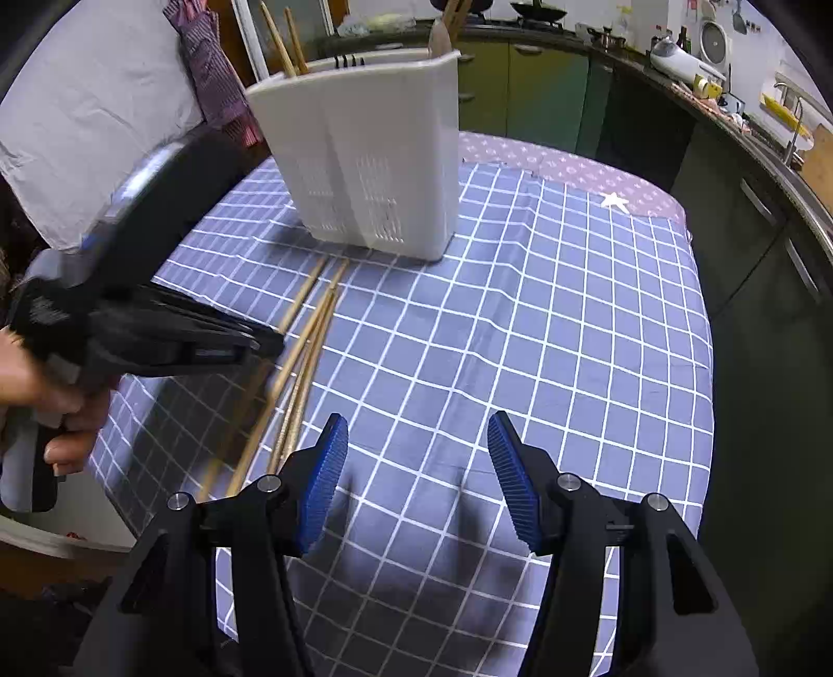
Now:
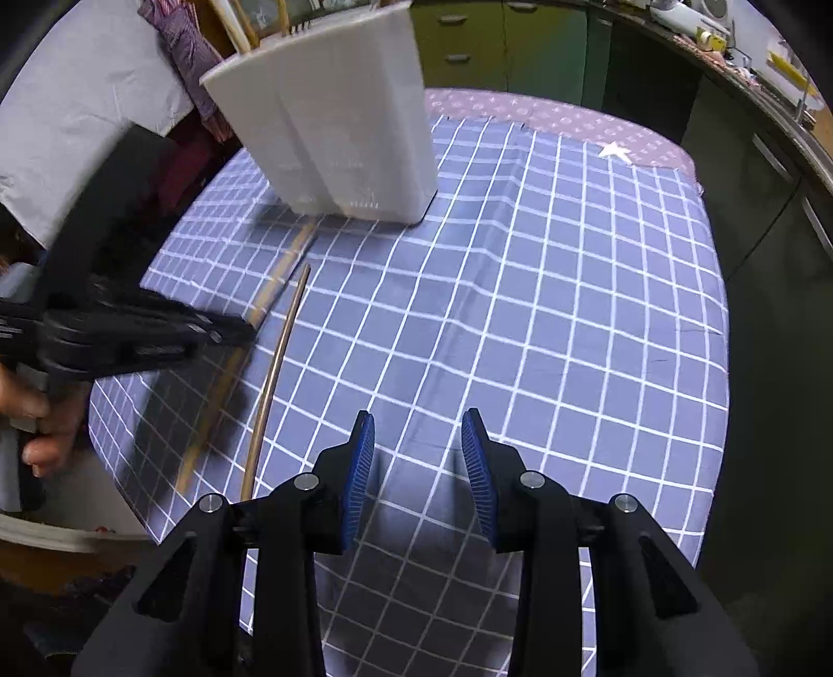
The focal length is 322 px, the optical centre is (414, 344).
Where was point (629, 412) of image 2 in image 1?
[627, 437]
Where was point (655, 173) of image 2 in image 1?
[650, 223]
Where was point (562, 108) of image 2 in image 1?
[567, 158]
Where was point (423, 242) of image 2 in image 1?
[443, 279]
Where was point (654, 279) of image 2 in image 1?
[648, 321]
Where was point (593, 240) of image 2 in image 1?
[595, 285]
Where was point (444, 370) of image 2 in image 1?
[465, 398]
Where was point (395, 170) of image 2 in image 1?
[427, 209]
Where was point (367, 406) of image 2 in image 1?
[391, 430]
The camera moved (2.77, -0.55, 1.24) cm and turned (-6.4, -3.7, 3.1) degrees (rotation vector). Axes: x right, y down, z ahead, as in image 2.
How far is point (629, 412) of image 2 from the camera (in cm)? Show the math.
Match in image 1: (627, 437)
Lens distortion: too large to triangulate
Estimated depth ~ 15.2 cm
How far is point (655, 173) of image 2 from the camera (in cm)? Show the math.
Match in image 1: (650, 223)
Lens distortion: too large to triangulate
Estimated depth ~ 21.8 cm
